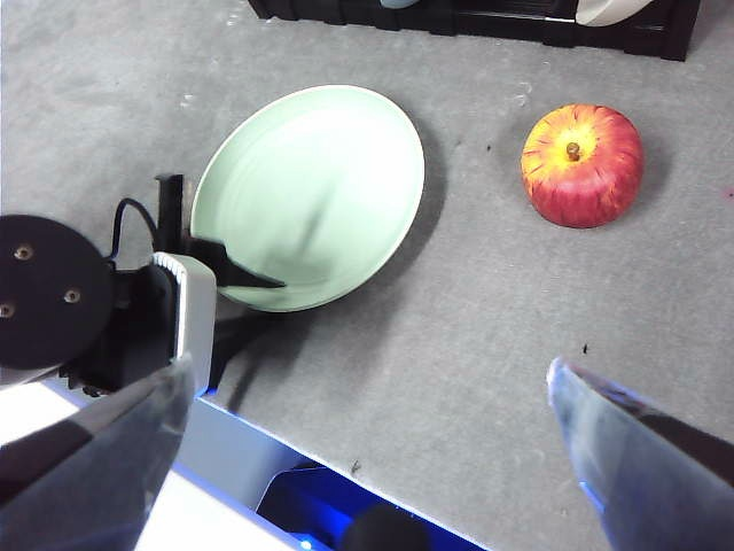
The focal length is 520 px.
In this image, is the green plate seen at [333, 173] less than 70 centimeters from the tips of the fingers? Format: JSON
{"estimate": true}
